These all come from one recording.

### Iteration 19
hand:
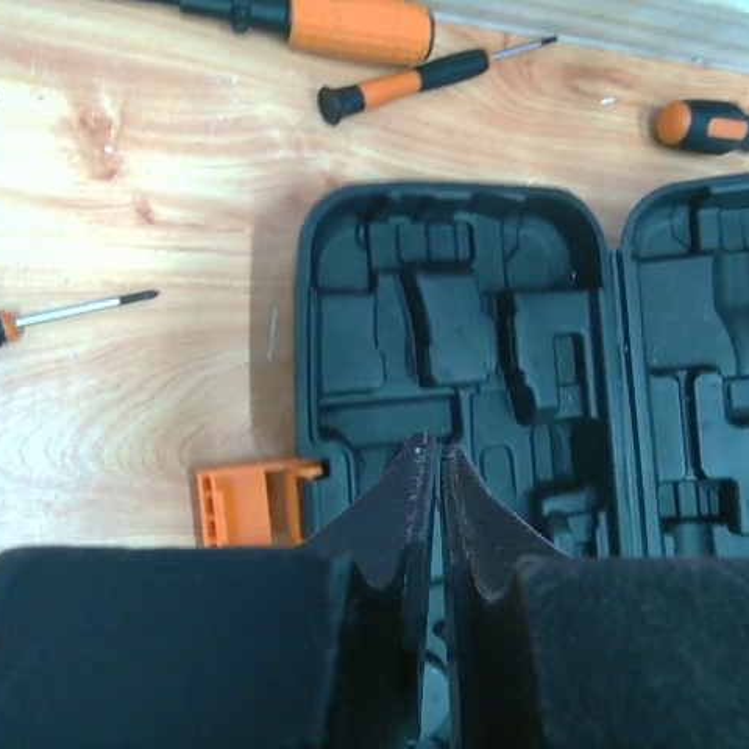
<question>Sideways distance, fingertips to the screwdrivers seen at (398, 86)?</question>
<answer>0.022 meters left</answer>

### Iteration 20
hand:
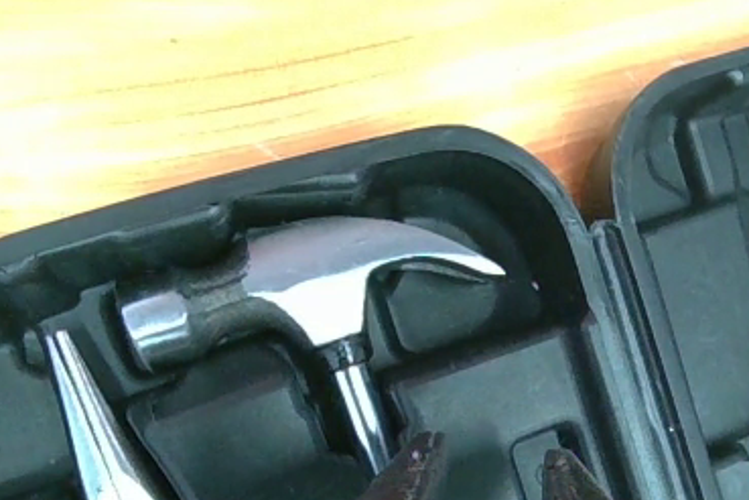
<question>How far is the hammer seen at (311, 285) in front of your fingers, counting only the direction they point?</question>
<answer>0.030 meters</answer>
